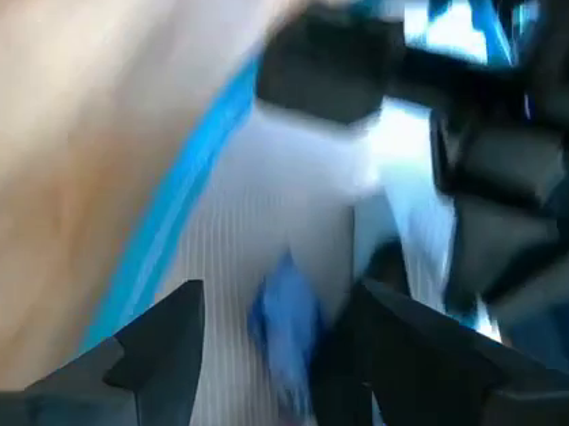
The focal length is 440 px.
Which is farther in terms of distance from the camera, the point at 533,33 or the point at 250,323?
the point at 250,323

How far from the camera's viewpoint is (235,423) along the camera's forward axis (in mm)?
143

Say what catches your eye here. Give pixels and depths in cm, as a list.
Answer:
- blue cloth (285, 316): 16.3 cm

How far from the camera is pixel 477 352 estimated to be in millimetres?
71

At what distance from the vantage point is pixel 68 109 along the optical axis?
12.4cm

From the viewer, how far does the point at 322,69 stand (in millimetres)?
109

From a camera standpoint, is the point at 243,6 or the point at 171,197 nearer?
the point at 171,197

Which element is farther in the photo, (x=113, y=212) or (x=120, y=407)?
(x=113, y=212)

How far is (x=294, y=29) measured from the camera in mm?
106

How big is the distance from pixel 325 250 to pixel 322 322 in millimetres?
31

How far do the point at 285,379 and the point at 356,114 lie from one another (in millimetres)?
97

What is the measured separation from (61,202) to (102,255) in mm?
19

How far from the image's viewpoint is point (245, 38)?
18.4 cm

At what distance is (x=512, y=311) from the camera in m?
0.16

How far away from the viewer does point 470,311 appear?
0.16 metres

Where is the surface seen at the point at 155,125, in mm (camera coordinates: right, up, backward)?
(-43, 29, -144)

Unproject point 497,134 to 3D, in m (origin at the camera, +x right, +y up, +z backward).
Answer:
(0.055, 0.020, -0.119)

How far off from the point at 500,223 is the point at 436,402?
8.3 centimetres
